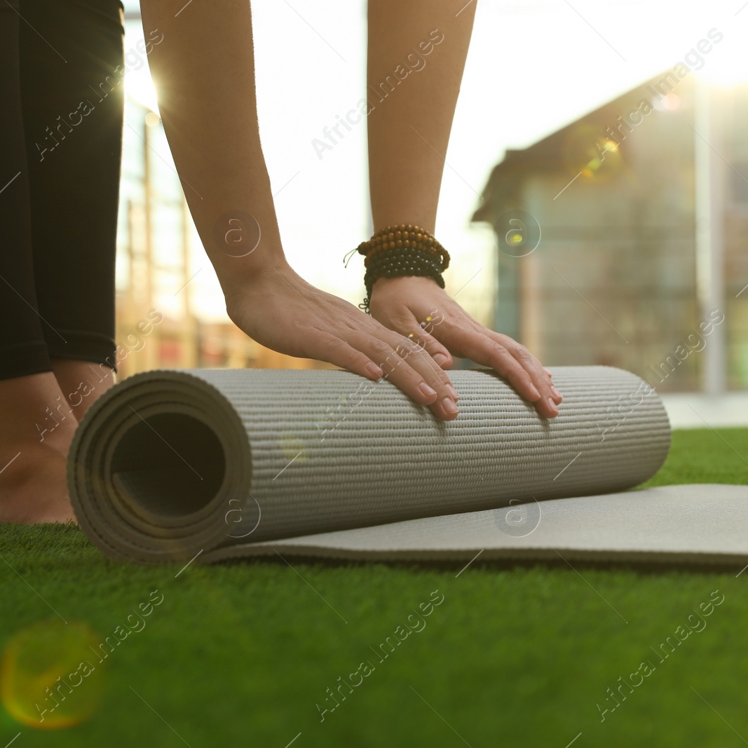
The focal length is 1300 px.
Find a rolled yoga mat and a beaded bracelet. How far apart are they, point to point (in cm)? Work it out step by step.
Rolled yoga mat: at (341, 452), depth ≈ 99.5 cm
Beaded bracelet: at (404, 241), depth ≈ 122.6 cm
Offset across the image ≈ 19.2 cm
Depth offset = 122.6 − 99.5 = 23.1 cm
Total distance = √(offset across the image² + depth offset²) = √(19.2² + 23.1²) = 30.0 cm
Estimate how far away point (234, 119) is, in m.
1.103
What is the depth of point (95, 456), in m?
0.977
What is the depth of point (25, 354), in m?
1.127
